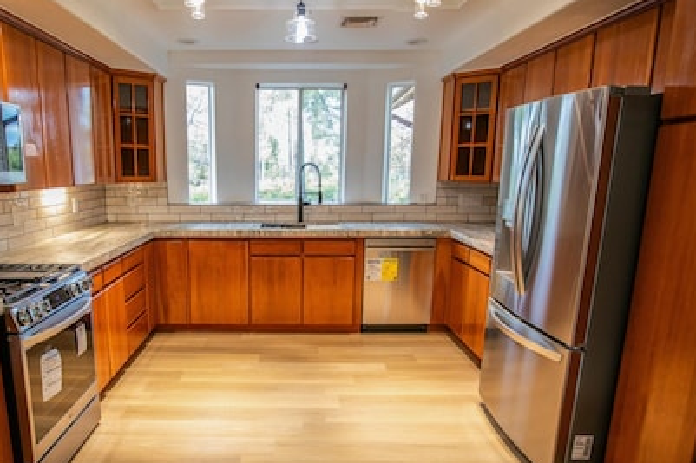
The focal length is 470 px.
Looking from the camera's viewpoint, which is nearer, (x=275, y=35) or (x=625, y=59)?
(x=625, y=59)

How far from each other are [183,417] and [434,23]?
3.25 m

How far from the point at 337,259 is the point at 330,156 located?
117 centimetres

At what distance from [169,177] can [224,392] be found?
2.34 meters

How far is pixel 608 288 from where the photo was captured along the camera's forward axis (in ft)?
6.98

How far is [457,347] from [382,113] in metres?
2.27

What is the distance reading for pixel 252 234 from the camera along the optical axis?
3971mm

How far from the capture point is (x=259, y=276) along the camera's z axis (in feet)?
13.2

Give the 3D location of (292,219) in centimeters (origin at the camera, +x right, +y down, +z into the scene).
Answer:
(-57, -11, 462)

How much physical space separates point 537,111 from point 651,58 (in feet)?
1.82

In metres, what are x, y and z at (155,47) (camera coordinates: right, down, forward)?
(-1.65, -1.54, 3.94)

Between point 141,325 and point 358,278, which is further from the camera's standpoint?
point 358,278

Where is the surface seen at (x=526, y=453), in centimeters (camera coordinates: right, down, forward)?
(86, 110, 241)

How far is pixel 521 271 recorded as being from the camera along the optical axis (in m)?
2.49

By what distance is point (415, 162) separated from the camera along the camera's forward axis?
473 cm

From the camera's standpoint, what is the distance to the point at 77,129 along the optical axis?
3.15 m

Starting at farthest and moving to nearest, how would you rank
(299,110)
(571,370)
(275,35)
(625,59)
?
1. (299,110)
2. (275,35)
3. (625,59)
4. (571,370)

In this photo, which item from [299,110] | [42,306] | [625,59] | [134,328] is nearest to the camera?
[42,306]

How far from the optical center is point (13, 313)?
167 centimetres

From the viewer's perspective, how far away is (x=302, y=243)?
13.3 feet

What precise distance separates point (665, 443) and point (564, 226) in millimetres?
898

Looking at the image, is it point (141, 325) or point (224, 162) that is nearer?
point (141, 325)

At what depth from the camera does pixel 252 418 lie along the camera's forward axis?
8.66ft
